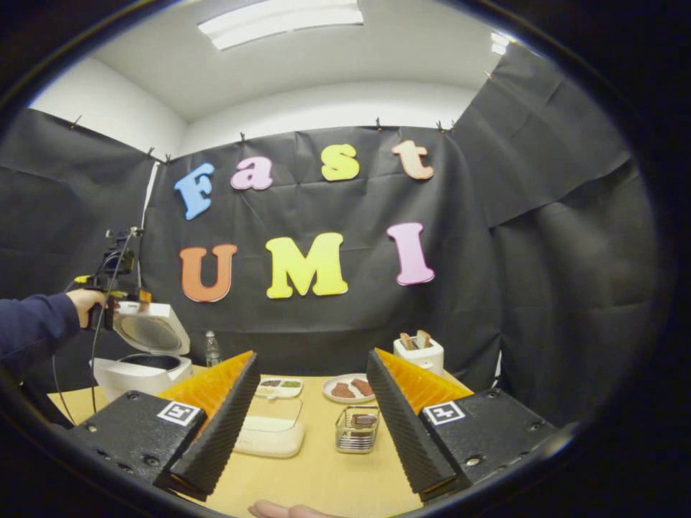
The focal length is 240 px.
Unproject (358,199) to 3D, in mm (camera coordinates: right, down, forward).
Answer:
(66, -322, 1072)

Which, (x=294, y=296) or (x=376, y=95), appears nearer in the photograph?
(x=294, y=296)

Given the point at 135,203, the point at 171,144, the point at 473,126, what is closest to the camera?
the point at 135,203

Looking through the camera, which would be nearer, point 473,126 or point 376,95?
point 473,126

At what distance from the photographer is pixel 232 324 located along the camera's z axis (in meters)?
0.894

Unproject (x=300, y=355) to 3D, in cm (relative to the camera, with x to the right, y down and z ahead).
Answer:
(-17.9, 46.5, 88.0)

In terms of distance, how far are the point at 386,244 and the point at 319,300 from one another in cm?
39.6

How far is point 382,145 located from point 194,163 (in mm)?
1123

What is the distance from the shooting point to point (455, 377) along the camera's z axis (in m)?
0.877

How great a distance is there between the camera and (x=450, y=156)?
1.114 m

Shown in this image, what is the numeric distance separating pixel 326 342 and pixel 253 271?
1.566 feet

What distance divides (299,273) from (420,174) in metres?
0.832

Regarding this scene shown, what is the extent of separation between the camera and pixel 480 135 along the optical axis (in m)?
0.892

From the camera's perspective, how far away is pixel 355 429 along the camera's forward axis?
0.310m

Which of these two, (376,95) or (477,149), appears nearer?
(477,149)

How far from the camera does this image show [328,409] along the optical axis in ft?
1.680

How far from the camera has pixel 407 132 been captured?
1.187 m

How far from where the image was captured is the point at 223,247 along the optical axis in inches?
38.37

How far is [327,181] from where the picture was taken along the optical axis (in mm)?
1094

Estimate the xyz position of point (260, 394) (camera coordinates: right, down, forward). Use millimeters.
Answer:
(-252, 494, 577)

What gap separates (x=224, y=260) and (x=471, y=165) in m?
1.407

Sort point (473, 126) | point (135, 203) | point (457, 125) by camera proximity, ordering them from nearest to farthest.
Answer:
point (135, 203) < point (473, 126) < point (457, 125)

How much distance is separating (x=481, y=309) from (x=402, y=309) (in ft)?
1.307
